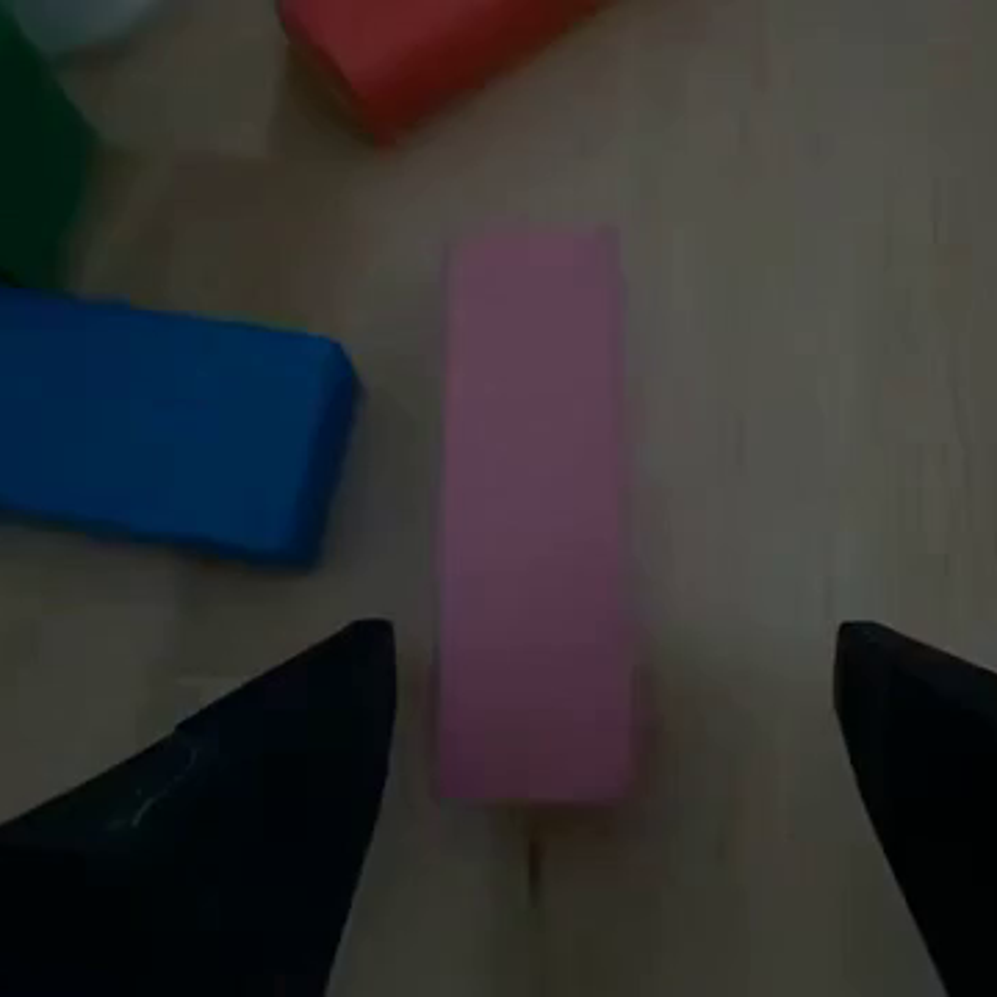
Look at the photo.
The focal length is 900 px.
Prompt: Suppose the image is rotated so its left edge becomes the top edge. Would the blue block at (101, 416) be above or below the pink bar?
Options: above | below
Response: above

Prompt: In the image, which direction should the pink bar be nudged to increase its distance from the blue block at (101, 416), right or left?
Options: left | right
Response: right

